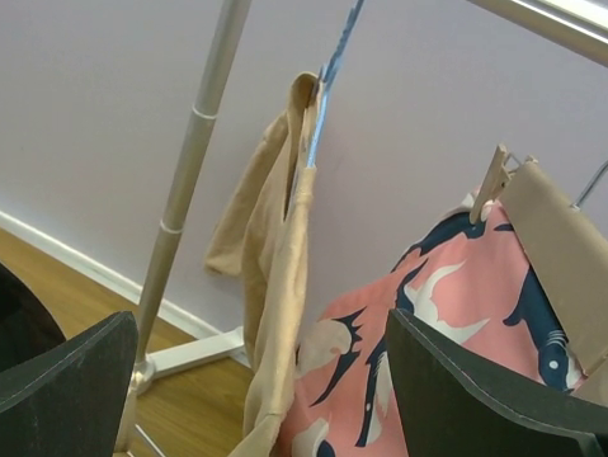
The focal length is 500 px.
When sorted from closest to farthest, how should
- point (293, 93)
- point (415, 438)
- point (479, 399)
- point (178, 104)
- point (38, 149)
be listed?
point (479, 399) < point (415, 438) < point (293, 93) < point (178, 104) < point (38, 149)

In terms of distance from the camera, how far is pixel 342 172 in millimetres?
591

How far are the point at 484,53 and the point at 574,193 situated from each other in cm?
17.0

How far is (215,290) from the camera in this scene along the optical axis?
2.391ft

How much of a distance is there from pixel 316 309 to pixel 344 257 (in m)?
0.096

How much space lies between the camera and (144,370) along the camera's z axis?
604 millimetres

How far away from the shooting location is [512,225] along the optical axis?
0.904ft

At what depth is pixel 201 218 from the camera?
68.1cm

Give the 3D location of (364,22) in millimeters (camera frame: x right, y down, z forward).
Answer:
(61, -207, 515)

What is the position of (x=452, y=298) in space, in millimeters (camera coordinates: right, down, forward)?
(81, 39, 274)

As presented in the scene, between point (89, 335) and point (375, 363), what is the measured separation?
0.192 meters

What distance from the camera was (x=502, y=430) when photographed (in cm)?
7.1

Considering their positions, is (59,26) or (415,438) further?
(59,26)

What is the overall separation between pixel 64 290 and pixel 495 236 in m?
0.625

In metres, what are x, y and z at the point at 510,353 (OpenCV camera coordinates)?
(0.081, 0.049, 0.195)

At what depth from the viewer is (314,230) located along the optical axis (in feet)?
2.092

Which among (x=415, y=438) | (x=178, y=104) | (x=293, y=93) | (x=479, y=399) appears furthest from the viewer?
(x=178, y=104)

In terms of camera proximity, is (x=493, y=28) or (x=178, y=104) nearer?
(x=493, y=28)

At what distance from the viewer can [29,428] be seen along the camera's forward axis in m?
0.083

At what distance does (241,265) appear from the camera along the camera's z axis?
0.601 m

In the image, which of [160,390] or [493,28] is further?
[160,390]

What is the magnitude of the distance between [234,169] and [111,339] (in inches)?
20.49

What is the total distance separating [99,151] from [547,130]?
1.811 feet
